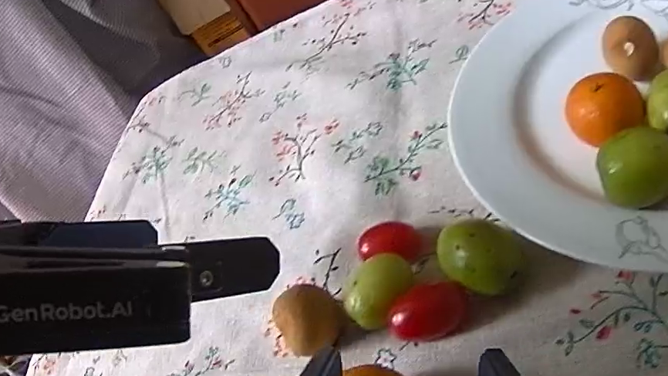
On a mirror-reversed display of this view, which side of the brown round fruit at (630, 47) would the small brown fruit at (308, 319) show up on, right or left?
Right
Which side of the brown round fruit at (630, 47), left or right, should a spoon go if it must sit between the brown round fruit at (630, 47) and the small brown fruit at (308, 319) in the picture?
Left
Which way should the camera pan to push the white plate at (519, 158) further from the centre of the view, left or right?
Left
Which side of the image centre is crowded by the white plate at (519, 158), left or right?
Right
